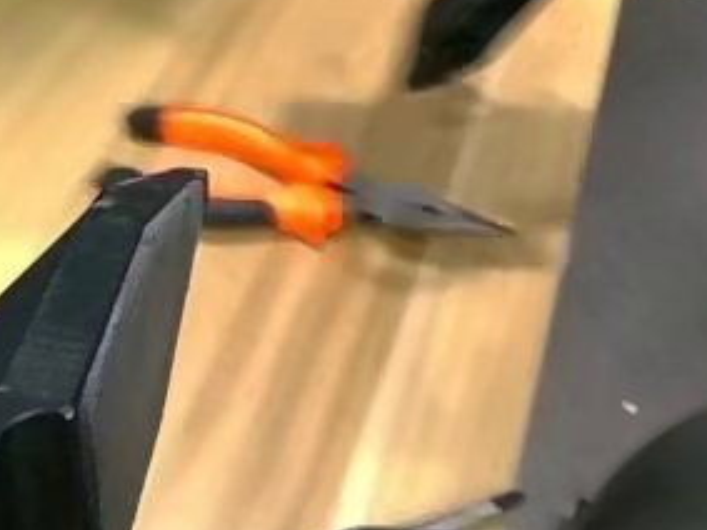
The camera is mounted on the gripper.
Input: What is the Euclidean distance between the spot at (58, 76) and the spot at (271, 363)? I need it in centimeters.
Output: about 17.8 centimeters
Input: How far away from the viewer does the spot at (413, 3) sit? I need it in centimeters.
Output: about 48.7 centimeters
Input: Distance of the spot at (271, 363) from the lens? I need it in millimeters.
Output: about 345 millimeters
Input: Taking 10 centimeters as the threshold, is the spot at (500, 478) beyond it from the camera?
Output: yes
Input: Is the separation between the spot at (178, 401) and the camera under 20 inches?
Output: yes
